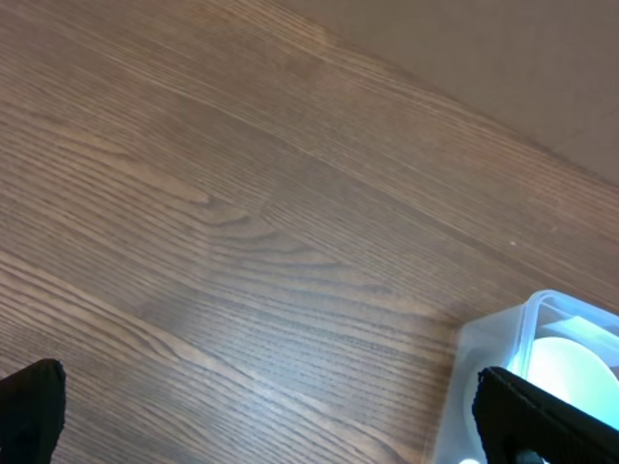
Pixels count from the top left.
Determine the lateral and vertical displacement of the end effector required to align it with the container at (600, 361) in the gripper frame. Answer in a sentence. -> It's 26.3 cm to the right and 16.7 cm down in the gripper's frame.
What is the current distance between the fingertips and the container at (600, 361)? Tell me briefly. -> My estimate: 36.1 cm.
